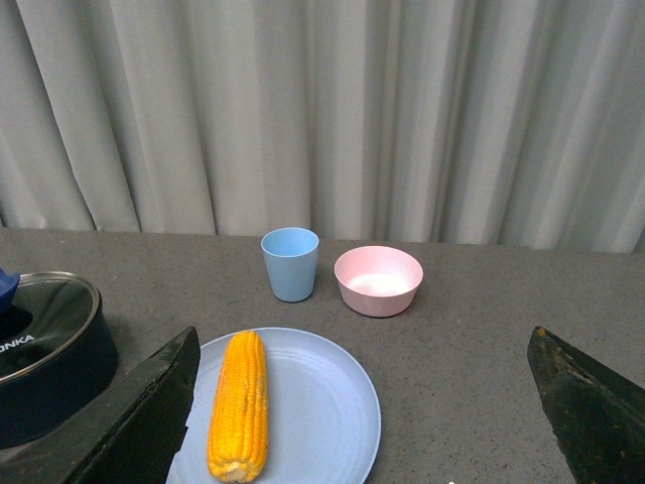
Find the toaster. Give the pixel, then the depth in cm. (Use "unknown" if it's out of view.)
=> unknown
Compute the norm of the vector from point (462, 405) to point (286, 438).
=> 18.2 cm
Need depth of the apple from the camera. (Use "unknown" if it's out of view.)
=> unknown
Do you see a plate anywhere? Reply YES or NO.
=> YES
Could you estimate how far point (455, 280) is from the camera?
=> 60.6 cm
